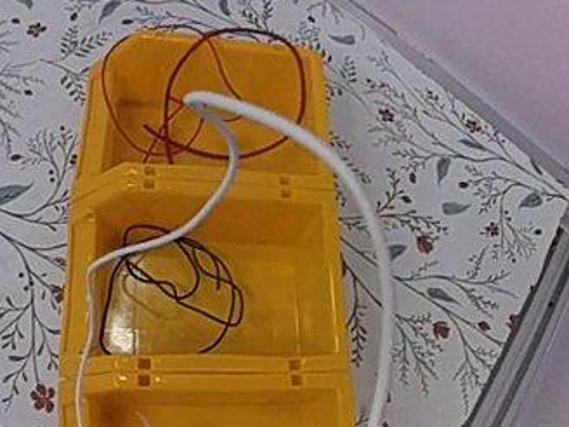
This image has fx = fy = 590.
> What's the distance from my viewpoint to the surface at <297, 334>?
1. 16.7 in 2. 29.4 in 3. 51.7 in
1
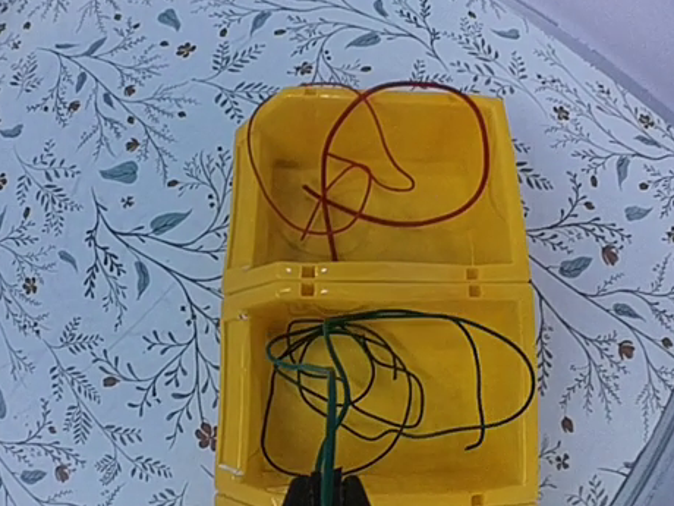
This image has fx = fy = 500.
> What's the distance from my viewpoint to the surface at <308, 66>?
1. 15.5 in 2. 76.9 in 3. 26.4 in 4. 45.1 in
1
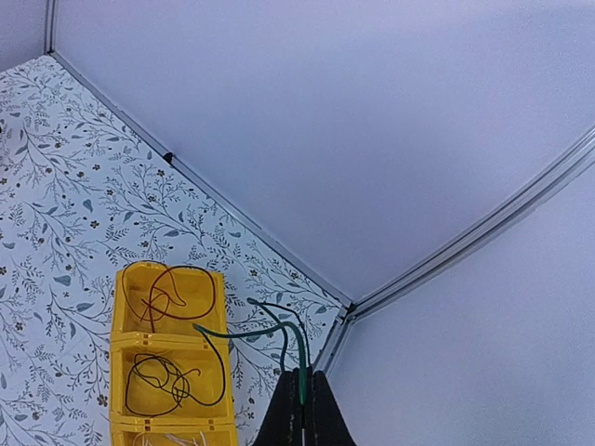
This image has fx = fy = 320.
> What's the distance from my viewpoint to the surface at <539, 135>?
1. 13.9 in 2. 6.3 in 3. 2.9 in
1
